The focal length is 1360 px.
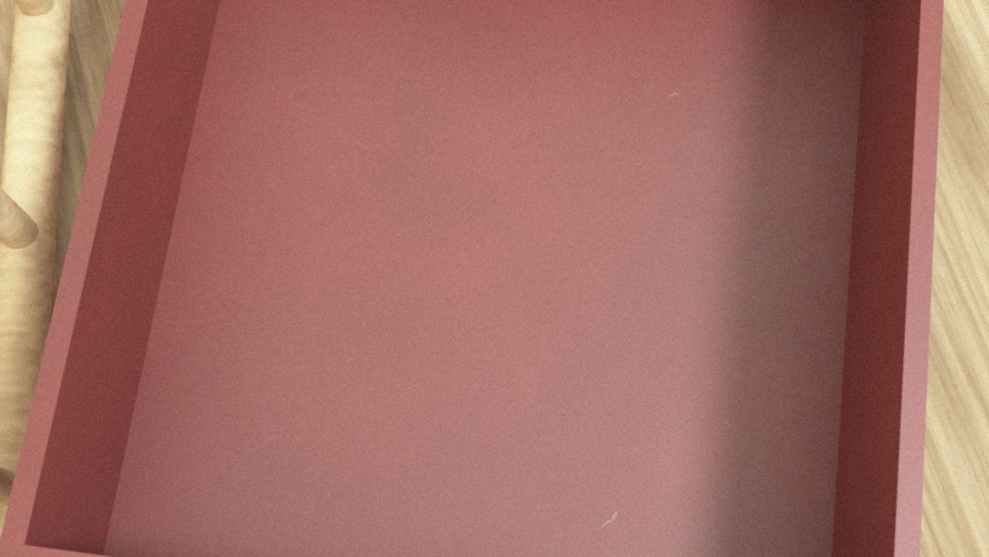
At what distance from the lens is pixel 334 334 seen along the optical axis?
10.67 inches

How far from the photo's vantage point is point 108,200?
236 mm

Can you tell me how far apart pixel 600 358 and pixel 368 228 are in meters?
0.054

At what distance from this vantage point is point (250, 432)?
10.45 inches

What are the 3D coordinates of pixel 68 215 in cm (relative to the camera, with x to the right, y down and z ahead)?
(-8.8, -1.3, 28.2)

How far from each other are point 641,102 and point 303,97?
71 millimetres

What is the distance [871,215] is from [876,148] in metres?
0.014

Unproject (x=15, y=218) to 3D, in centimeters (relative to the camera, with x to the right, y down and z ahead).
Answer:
(-9.0, -1.1, 25.6)

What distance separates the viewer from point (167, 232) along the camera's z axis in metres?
0.274

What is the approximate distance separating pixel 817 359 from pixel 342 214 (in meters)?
0.100

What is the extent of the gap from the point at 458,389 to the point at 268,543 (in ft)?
0.154

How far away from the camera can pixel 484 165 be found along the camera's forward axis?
0.923 ft

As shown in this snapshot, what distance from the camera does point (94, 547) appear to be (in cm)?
25.3

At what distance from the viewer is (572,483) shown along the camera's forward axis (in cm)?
26.2

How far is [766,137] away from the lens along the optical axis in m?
0.283

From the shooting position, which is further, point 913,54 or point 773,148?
point 773,148

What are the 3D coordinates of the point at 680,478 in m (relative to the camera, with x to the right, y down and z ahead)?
(0.036, 0.038, 0.263)

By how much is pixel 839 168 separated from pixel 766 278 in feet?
0.094

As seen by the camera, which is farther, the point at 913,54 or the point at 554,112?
the point at 554,112

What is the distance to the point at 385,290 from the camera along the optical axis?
0.898ft
